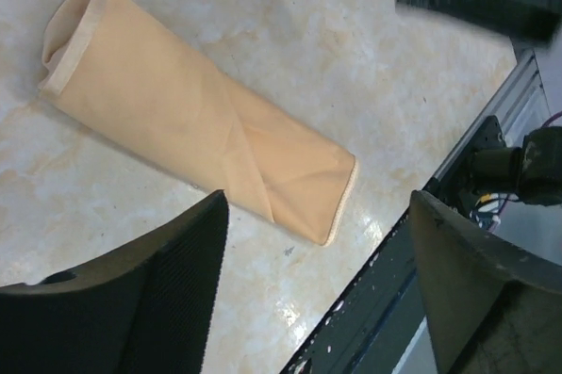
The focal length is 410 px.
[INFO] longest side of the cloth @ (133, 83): 0.26 m
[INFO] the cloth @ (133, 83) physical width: 0.08 m
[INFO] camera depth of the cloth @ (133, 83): 0.25 m
